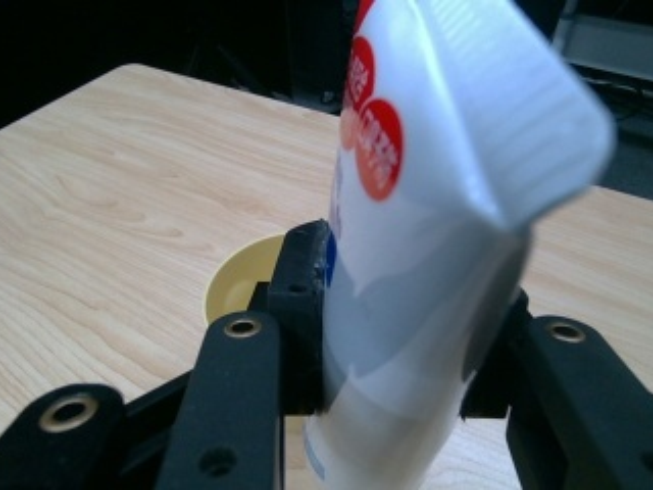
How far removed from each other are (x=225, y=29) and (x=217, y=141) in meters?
1.195

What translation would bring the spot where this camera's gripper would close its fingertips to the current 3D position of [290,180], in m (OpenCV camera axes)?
(-0.048, -0.072, 0.340)

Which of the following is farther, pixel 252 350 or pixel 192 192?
pixel 192 192

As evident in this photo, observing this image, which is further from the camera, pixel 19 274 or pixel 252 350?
pixel 19 274

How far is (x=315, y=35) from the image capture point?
1.505 meters

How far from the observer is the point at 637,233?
369 mm

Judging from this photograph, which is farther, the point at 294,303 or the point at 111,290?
the point at 111,290

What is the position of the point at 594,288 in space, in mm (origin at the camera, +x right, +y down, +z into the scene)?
(207, 34, 333)

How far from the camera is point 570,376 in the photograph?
0.201 ft

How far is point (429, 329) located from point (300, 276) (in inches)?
1.29

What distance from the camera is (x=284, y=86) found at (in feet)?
5.628

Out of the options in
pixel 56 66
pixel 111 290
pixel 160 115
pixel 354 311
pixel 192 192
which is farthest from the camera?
pixel 56 66

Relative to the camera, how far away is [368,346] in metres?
0.067

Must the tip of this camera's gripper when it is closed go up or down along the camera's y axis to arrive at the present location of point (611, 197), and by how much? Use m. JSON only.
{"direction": "up", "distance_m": 0.051}

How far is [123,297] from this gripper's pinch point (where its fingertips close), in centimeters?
31.0

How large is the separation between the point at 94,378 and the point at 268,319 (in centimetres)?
29.4

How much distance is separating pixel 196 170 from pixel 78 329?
20.0cm

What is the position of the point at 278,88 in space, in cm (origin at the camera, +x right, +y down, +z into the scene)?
(-18.4, -60.5, 172.4)

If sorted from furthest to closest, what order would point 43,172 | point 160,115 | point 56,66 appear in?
point 56,66, point 160,115, point 43,172

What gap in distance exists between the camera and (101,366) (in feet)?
1.056

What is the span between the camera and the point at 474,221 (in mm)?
49

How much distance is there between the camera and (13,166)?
1.656ft

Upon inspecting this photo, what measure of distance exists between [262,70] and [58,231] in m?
1.415

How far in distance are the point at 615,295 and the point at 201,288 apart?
323mm

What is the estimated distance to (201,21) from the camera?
1428mm

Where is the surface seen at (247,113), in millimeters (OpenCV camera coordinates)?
(-96, -161, 547)

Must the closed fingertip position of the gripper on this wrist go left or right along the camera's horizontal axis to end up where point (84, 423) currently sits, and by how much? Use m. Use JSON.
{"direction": "left", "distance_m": 0.044}
